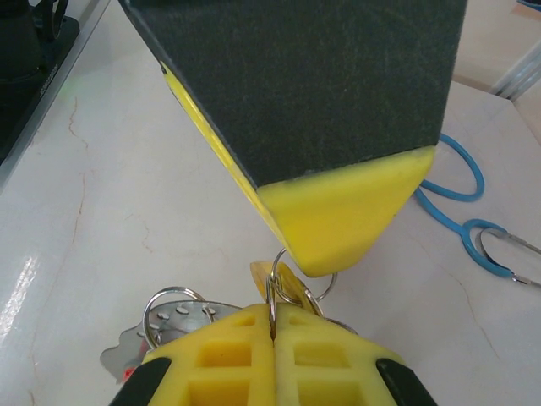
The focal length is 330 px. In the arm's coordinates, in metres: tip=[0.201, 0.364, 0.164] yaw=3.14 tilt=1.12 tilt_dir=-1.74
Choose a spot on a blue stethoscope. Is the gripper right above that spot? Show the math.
Blue stethoscope: pixel (478, 254)
Going straight down, the gripper lands at: (192, 386)
Error right in the image ≈ 0.283 m
Error up in the image ≈ 0.136 m
Image right, in the arm's axes = (cos(yaw), sin(yaw)) = (cos(3.14), sin(3.14)) = (-1.000, 0.002)
Image up, in the arm's axes = (-sin(yaw), cos(yaw)) = (-0.002, -1.000)
Move = error right · image right + error up · image up = 0.283 · (-1.000, 0.002) + 0.136 · (-0.002, -1.000) = (-0.283, -0.135) m
Target = tip + move = (0.201, 0.364) + (-0.283, -0.135) = (-0.082, 0.229) m
Distance to move = √((-0.283)² + (-0.135)²) = 0.314 m
Lined up (within 0.02 m)? 0.314 ≥ 0.02, so no
